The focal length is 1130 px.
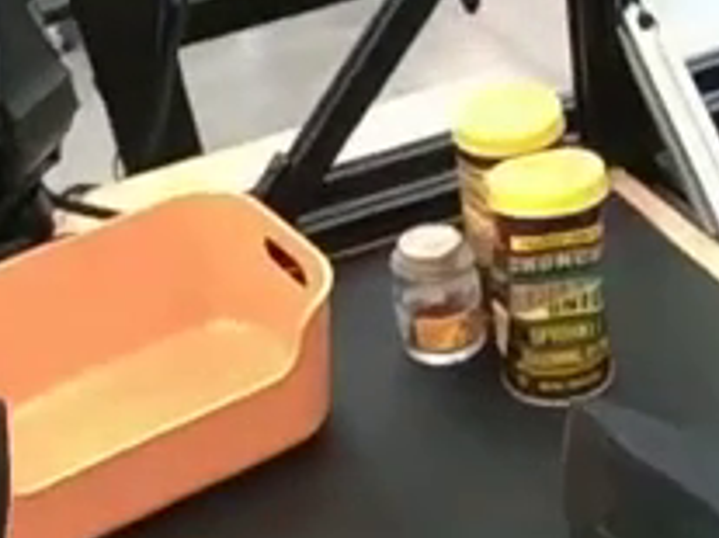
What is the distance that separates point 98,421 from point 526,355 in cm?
20.9

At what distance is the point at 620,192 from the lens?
669mm

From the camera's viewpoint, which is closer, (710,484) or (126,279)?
(710,484)

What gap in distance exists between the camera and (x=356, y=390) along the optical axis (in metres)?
0.55

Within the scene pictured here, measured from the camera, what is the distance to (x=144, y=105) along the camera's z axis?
0.98 metres

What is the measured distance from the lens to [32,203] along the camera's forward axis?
0.60 m

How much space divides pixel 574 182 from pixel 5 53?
0.914 feet

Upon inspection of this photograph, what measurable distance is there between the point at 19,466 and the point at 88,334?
0.268ft

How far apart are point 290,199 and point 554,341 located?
0.20 m

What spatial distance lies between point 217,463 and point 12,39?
23.6 cm

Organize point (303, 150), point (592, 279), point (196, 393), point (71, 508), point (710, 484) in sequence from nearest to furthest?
point (710, 484), point (71, 508), point (592, 279), point (196, 393), point (303, 150)

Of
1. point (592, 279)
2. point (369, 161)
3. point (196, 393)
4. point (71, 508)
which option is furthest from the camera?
point (369, 161)

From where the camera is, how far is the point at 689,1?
122.05 inches

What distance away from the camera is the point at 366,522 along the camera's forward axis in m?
0.48

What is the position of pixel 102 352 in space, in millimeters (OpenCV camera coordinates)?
(-137, 44, 584)

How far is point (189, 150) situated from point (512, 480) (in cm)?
60.3

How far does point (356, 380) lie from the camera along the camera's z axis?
559 millimetres

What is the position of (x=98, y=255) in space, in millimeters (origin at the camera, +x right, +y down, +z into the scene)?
(-134, -7, 566)

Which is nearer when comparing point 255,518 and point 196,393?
point 255,518

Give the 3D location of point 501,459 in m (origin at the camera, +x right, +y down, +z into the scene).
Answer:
(0.059, 0.082, 0.498)

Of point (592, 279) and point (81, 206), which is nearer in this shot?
point (592, 279)

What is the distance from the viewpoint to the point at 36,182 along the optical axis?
0.59 meters

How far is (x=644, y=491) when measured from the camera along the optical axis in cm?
9.5
